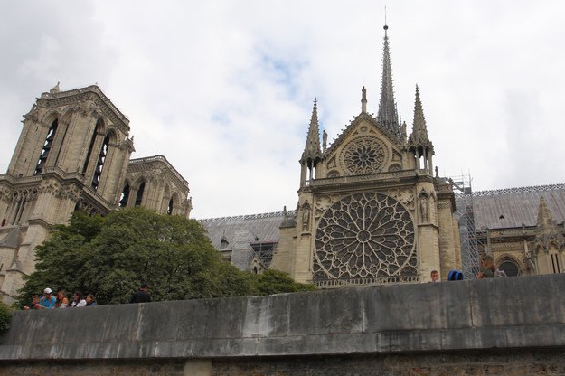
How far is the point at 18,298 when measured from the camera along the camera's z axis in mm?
23265

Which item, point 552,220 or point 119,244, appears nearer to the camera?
point 119,244

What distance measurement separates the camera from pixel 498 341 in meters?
6.43

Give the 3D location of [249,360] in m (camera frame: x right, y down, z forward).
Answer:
(-0.46, 2.37, 7.56)

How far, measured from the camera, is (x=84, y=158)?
4480 centimetres

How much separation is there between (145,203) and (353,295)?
1864 inches

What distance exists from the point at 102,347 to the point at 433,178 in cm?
2623

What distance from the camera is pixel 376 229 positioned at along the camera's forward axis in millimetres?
30918

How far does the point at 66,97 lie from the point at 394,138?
29.8 metres

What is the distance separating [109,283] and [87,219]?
869 centimetres

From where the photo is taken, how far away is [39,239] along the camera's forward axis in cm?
3844

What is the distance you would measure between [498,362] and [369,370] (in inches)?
61.7

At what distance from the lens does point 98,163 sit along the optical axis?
50101 millimetres

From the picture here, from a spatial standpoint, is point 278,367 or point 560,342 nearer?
point 560,342

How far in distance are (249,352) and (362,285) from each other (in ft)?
69.9

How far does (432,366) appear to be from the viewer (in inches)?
264

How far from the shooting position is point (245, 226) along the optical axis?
51.2m

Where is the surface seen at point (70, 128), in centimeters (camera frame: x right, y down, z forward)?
(-1756, -490, 4585)

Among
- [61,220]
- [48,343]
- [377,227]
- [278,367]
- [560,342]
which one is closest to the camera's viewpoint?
[560,342]

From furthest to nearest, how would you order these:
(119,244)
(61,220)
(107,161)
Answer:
(107,161)
(61,220)
(119,244)

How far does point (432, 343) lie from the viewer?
22.0 ft

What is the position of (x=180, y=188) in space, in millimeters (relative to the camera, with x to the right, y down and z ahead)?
(-10796, 51, 58308)

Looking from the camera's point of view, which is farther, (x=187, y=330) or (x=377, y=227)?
(x=377, y=227)
